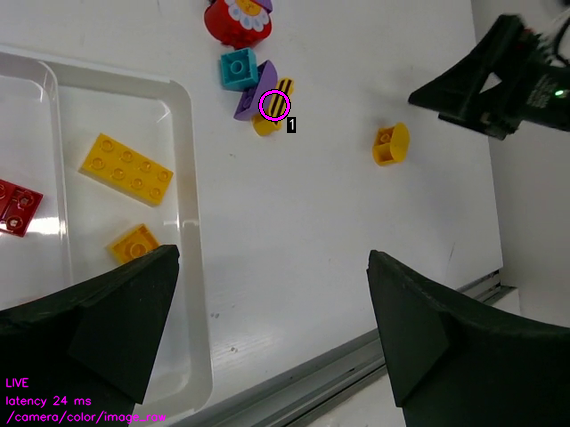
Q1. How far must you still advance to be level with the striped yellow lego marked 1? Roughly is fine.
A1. ~0.24 m

